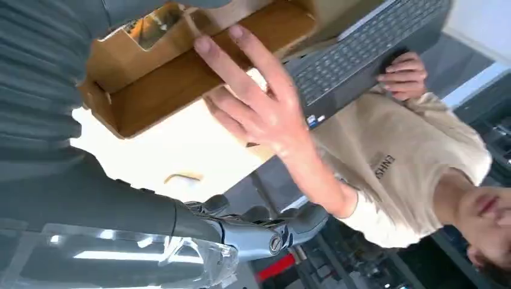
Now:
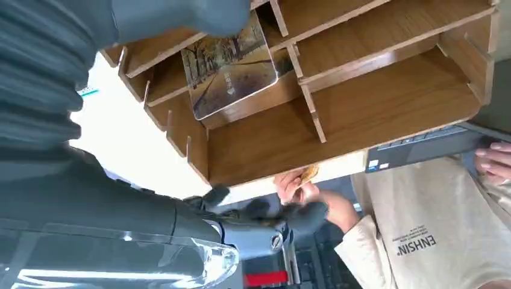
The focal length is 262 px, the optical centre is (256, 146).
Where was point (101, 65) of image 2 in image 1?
hidden
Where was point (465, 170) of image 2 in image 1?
[389, 100]
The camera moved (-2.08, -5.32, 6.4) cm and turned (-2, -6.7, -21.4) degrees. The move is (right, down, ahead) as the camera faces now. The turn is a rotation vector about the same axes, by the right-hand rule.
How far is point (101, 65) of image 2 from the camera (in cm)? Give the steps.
Same point in image 1: hidden, so can't triangulate
Estimated depth ≈ 22.5 cm
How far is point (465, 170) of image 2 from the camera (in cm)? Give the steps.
Same point in image 1: (389, 100)
Lens distortion: small
With the camera's turn undone = (389, 100) rotated by (2, 6.7, 21.4) degrees = (440, 149)
Shift in x = 440 − 465 = -25 px
Pixels from centre = 440 − 256 = 184 px
Depth = (focal length × move right − pixels from centre × move ahead) / shift = (262 × (-2.08) − 184 × 6.4) / (-25) = (-544.96 − 1177.6) / (-25) = -1722.56 / (-25) = 68.9 cm
